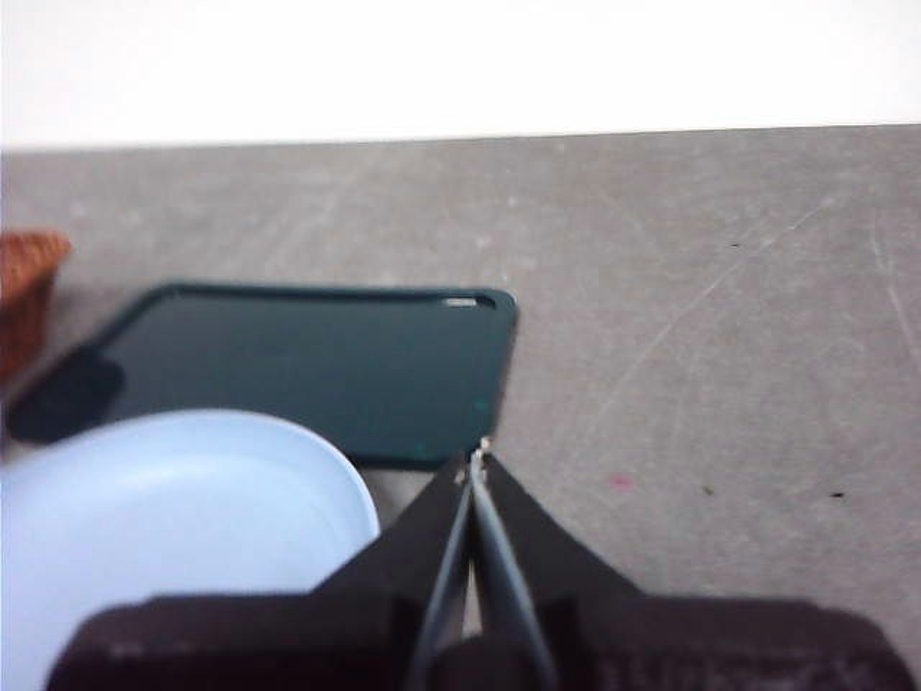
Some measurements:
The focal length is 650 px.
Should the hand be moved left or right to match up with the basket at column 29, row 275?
Left.
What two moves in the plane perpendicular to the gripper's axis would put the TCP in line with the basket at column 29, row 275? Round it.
Left: 26 centimeters; down: 3 centimeters.
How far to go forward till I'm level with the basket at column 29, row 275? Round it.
26 centimeters.
